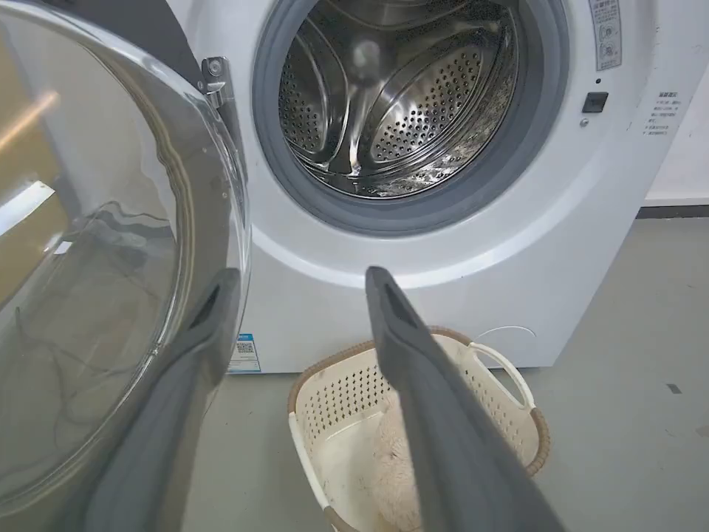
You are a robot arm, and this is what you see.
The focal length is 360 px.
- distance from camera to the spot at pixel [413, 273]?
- 54.8 centimetres.
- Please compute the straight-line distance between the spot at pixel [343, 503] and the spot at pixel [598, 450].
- 41.3 centimetres.
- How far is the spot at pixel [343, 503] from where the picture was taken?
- 51.8 centimetres.
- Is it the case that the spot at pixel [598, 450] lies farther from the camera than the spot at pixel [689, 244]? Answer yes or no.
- No.
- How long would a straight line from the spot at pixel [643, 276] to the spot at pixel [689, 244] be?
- 24.5 centimetres.
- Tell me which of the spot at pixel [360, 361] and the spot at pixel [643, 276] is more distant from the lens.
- The spot at pixel [643, 276].
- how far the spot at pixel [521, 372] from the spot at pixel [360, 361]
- 33.9 centimetres.
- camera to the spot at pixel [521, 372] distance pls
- 71.4 centimetres.
